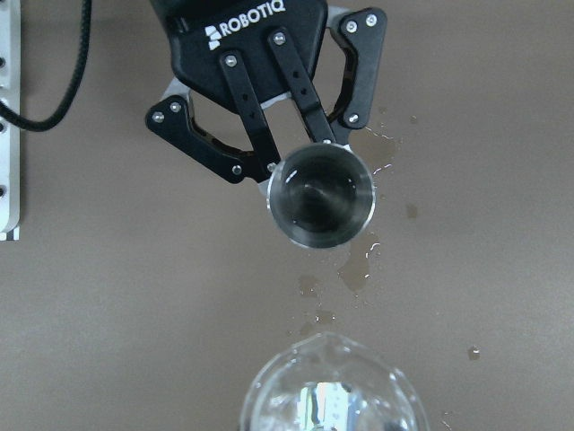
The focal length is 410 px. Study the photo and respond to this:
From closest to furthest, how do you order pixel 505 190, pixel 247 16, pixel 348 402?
pixel 247 16 → pixel 348 402 → pixel 505 190

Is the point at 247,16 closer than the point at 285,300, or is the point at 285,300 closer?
the point at 247,16

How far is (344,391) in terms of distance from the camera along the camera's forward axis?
34.4 centimetres

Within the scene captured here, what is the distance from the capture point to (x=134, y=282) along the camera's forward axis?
0.399 meters

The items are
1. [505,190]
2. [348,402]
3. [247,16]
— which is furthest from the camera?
[505,190]

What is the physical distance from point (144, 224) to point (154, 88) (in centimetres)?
13.0

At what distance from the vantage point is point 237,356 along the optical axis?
0.398 meters

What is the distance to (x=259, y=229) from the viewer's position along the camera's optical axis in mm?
396

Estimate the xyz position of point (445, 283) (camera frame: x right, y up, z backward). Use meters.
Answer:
(0.149, -0.066, -0.393)

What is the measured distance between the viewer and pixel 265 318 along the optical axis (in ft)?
1.303

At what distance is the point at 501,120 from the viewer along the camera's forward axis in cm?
38.9

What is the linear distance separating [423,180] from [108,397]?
1.208 feet

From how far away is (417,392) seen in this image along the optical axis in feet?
1.298

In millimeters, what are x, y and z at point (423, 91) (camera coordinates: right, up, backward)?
(128, 116, -390)

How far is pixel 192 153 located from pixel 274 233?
198mm

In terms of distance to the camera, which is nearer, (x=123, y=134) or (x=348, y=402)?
(x=348, y=402)

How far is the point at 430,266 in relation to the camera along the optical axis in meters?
0.393

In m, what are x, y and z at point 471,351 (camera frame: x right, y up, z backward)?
(0.174, -0.131, -0.394)

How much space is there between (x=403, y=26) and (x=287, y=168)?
0.285 meters

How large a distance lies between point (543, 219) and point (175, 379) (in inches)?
15.05

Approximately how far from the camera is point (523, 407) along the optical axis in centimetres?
39.4

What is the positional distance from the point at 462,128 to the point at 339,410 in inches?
10.75
